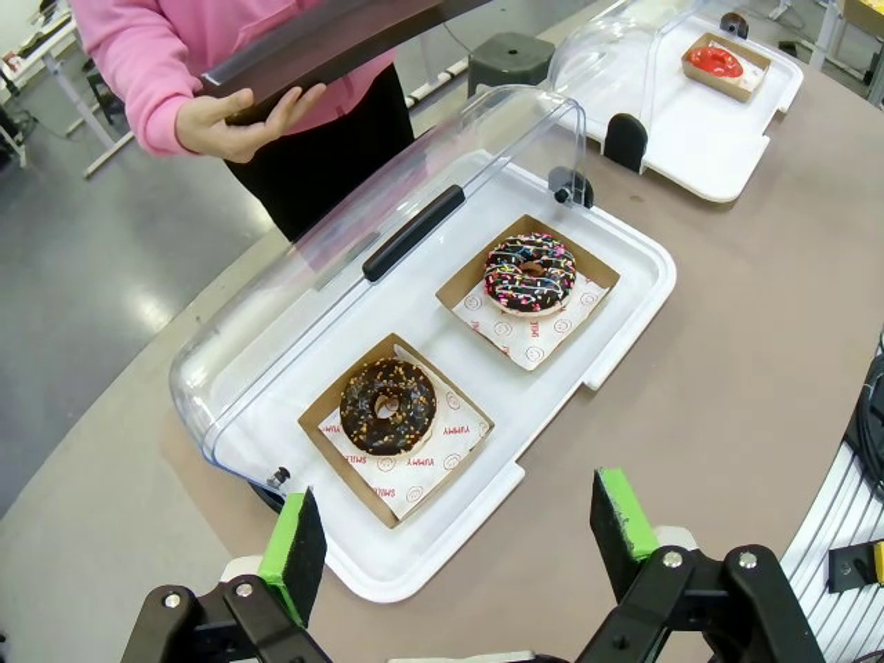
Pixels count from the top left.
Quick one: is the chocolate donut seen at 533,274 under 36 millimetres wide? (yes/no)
No
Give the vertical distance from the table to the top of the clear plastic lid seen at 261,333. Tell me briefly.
It reaches 196 millimetres.
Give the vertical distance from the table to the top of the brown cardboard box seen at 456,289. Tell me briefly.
It reaches 35 millimetres.
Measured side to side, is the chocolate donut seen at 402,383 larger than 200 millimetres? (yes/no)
No
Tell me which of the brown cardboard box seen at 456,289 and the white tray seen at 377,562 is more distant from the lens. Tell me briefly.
That would be the brown cardboard box.
